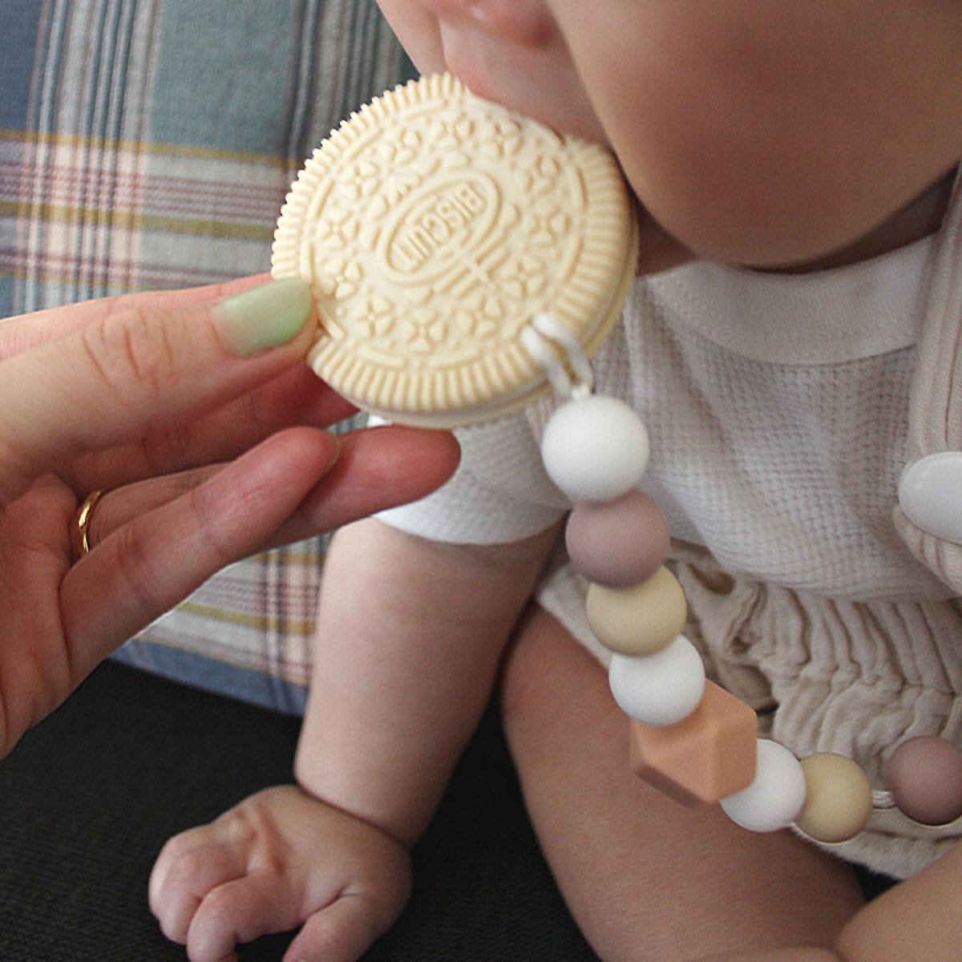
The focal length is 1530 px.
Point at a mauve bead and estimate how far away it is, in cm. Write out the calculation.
Location: (617, 539)
Edge pixels: (567, 547), (668, 533)
Size in the image = √((668 − 567)² + (547 − 533)²) = 102 px
Physical size ≈ 1.4 cm
Depth = focal length × physical size / size in the image = 1530 × 1.4 / 102 = 21.0 cm
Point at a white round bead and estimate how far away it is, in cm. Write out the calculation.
Location: (595, 448)
Edge pixels: (542, 442), (648, 453)
Size in the image = √((648 − 542)² + (453 − 442)²) = 107 px
Physical size ≈ 1.5 cm
Depth = focal length × physical size / size in the image = 1530 × 1.5 / 107 = 21.4 cm
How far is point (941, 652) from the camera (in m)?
0.30
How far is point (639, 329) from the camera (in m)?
0.29
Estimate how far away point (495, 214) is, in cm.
23.4
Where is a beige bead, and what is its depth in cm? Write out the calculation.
Location: (638, 614)
Edge pixels: (588, 624), (686, 605)
Size in the image = √((686 − 588)² + (624 − 605)²) = 100 px
Physical size ≈ 1.4 cm
Depth = focal length × physical size / size in the image = 1530 × 1.4 / 100 = 21.4 cm
